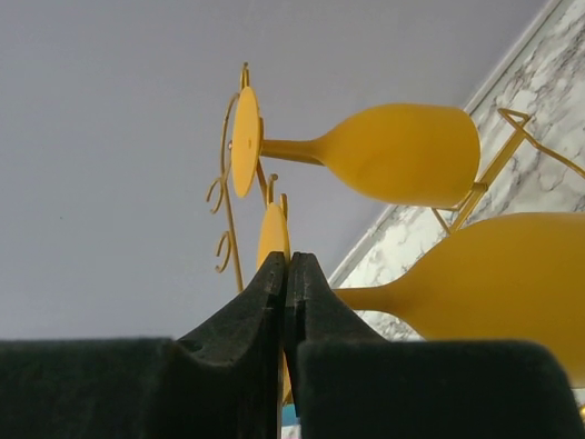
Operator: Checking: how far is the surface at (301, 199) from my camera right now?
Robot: About 70.9 cm.
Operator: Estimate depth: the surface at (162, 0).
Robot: About 43.7 cm.
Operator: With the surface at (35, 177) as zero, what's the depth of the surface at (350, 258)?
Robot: About 24.5 cm.
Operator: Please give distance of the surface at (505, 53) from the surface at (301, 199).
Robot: About 35.6 cm.
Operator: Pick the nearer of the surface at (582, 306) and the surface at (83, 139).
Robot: The surface at (582, 306).
